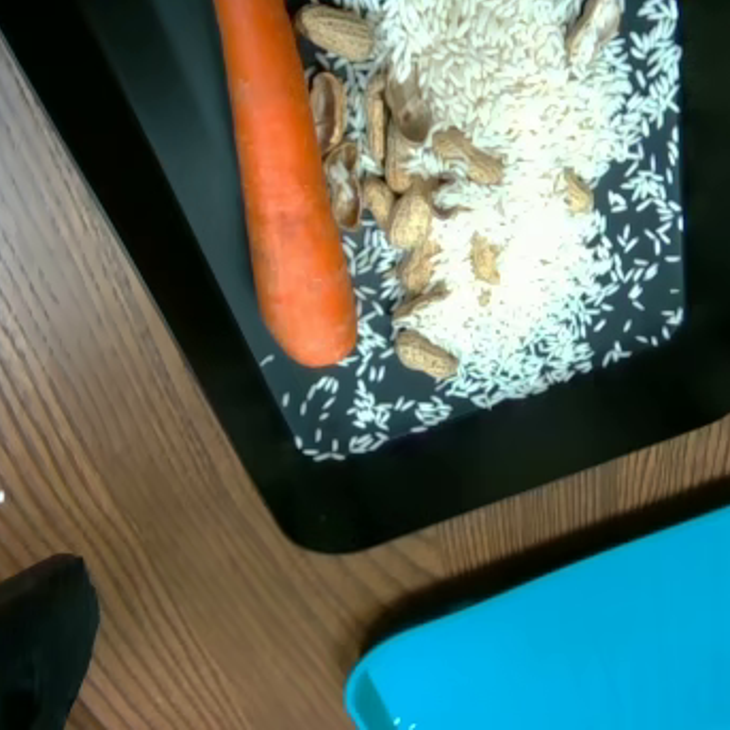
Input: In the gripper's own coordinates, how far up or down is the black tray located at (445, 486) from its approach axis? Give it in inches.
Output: 3.6 inches down.
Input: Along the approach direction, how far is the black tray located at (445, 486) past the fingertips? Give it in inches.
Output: About 5.7 inches.
